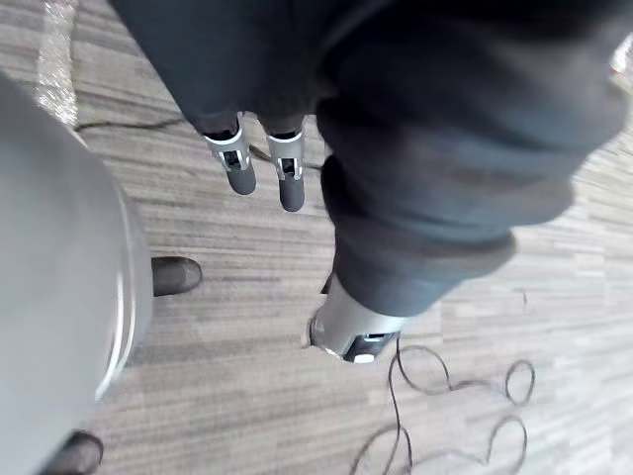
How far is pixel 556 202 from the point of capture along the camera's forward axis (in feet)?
0.249

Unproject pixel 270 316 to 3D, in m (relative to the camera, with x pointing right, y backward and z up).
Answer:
(-0.112, -0.626, -0.144)

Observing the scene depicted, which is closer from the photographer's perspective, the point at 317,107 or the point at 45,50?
the point at 317,107

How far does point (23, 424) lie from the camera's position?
153 mm

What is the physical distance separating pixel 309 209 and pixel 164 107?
353mm

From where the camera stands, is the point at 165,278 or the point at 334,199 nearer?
the point at 334,199

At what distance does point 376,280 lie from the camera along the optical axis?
0.091 meters

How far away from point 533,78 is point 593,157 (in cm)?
169.5

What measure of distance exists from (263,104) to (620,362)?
188.0 centimetres

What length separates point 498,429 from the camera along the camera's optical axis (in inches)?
36.19

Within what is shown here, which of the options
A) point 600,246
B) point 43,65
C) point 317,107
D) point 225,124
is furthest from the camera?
point 600,246

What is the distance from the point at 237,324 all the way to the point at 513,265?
0.893 metres

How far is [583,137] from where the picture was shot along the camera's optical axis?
60mm

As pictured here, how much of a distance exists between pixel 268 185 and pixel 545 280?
103.2 centimetres

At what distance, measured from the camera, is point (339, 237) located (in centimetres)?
9.1

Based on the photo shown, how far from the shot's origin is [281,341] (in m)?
0.633

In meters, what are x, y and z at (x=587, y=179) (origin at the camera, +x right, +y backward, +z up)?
(1.089, -1.233, 0.281)

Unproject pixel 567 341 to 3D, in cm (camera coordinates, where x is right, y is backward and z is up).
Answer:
(90.5, -111.1, -35.1)

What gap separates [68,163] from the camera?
0.187 meters

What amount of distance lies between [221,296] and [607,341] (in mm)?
1584

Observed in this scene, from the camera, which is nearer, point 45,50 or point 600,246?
point 45,50

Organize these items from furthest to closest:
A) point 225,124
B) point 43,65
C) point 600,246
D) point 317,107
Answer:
1. point 600,246
2. point 43,65
3. point 225,124
4. point 317,107

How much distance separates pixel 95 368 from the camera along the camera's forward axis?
199 mm
